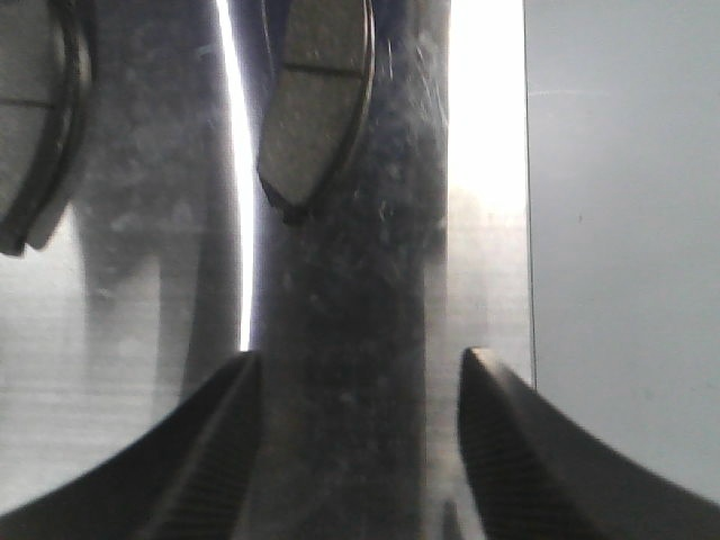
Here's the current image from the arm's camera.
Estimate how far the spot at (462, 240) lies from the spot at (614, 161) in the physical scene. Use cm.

About 77.9 centimeters

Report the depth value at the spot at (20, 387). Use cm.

About 23.2 centimeters

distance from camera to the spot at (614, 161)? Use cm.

About 88.7 centimeters

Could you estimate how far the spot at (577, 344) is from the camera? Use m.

About 0.866 meters

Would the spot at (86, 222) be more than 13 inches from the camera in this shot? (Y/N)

N

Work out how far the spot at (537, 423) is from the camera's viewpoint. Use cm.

About 8.0 centimeters

